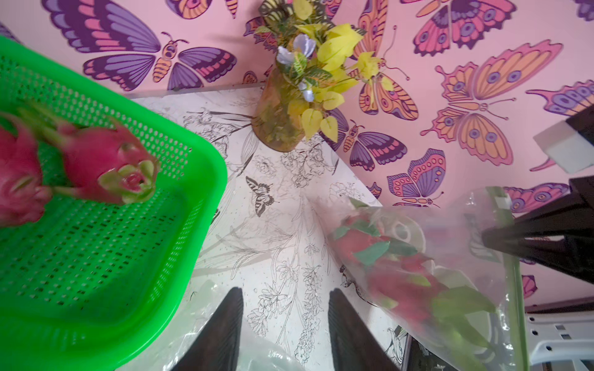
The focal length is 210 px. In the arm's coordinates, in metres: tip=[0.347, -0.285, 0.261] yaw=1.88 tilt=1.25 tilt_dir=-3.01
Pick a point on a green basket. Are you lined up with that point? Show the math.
Green basket: at (192, 224)
Where the gripper would land, going straight down: (192, 352)
Error right in the image: about -0.046 m
Error up in the image: about 0.119 m
Image right, in the arm's axes = (cos(yaw), sin(yaw)) = (cos(1.88), sin(1.88)) = (-0.304, 0.953)
Image up, in the arm's axes = (-sin(yaw), cos(yaw)) = (-0.953, -0.304)
Move = error right * image right + error up * image up = -0.046 * (-0.304, 0.953) + 0.119 * (-0.953, -0.304) = (-0.099, -0.080) m
Target = tip + move = (0.347, -0.285) + (-0.099, -0.080) = (0.248, -0.365) m
Distance to move = sqrt((-0.099)^2 + (-0.080)^2) = 0.127 m
Lined up (within 0.02 m)? 0.127 >= 0.02, so no
